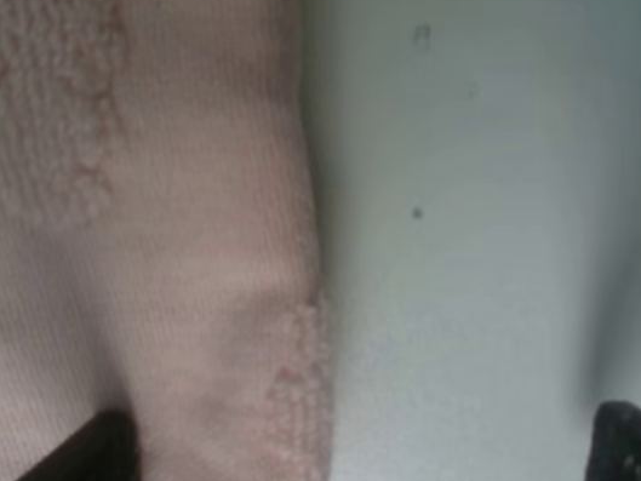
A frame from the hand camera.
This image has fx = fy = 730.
distance from fingertips to the pink towel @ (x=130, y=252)?
[a] 2.5 cm
[b] 4.9 cm
[c] 1.2 cm
[d] 0.6 cm
Answer: b
